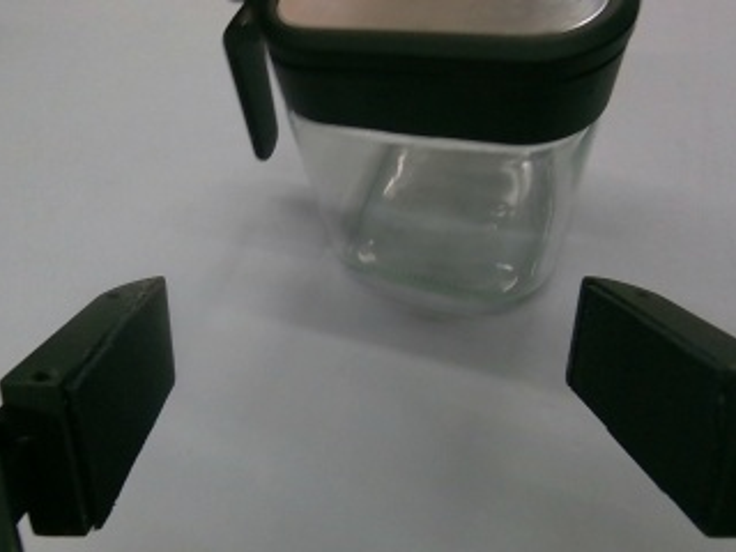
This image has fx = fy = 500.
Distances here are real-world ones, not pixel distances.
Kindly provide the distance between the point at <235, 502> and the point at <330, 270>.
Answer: ~0.079 m.
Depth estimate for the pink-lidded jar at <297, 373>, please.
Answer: No pink-lidded jar in view.
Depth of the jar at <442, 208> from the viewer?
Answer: ~0.183 m.
